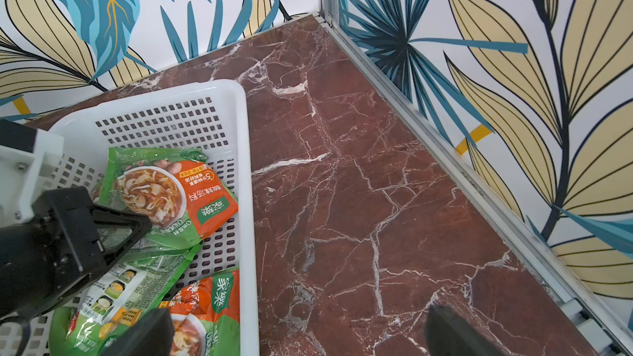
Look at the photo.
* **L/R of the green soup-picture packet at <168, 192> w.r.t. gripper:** left
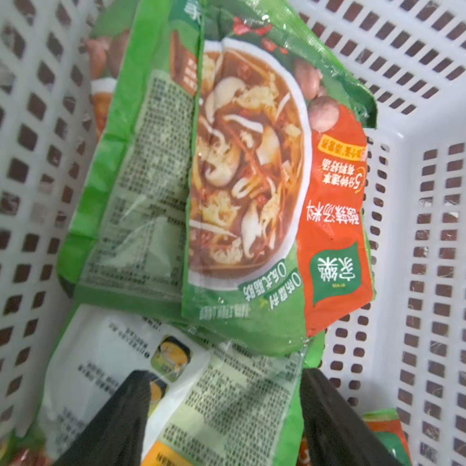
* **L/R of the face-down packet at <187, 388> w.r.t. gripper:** left
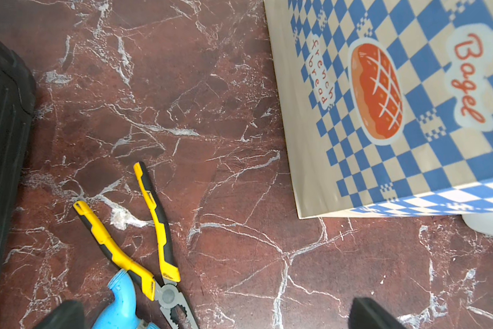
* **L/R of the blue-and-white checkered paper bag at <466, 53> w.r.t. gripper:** right
